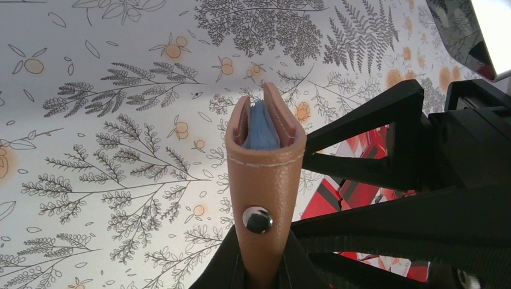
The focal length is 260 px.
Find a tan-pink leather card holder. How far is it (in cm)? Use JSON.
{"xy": [265, 171], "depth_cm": 5.5}
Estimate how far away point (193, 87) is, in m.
0.21
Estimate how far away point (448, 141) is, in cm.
11.3
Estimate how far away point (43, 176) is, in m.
0.16
